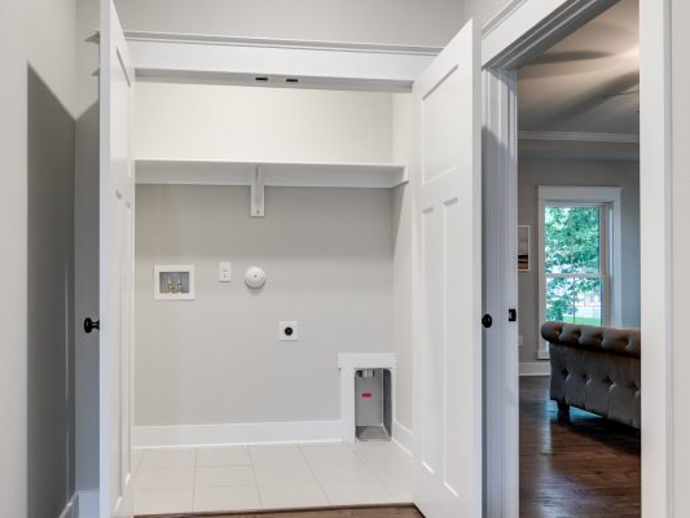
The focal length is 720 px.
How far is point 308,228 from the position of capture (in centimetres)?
435

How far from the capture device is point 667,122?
66.9 inches

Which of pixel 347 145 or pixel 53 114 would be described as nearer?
pixel 53 114

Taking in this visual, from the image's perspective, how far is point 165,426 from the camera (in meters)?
4.13

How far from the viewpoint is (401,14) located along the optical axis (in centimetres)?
308

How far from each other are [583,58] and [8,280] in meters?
3.89

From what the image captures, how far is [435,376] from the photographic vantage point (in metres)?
2.76

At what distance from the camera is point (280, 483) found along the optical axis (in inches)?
134

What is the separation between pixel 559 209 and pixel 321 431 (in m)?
4.50

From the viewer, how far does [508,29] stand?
2.58m

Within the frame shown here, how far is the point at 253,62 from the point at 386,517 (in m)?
1.94

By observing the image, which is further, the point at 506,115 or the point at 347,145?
the point at 347,145

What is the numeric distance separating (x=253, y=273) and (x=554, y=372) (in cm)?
238

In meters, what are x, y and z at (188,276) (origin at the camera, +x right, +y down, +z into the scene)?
(-0.92, 0.10, 4.20)

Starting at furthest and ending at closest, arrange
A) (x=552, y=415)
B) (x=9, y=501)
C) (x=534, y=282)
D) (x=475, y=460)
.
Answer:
(x=534, y=282)
(x=552, y=415)
(x=475, y=460)
(x=9, y=501)

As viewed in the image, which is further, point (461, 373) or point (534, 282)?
point (534, 282)

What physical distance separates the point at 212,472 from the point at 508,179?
2.08m

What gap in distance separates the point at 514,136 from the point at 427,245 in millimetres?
542

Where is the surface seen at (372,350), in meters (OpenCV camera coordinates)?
(0.17, 0.56, 4.40)

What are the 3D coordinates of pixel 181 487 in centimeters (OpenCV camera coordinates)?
(-76, 107, 334)

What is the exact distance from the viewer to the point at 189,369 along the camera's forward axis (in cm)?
418

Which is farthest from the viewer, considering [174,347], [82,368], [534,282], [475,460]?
[534,282]

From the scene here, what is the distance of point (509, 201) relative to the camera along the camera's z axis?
2.76m
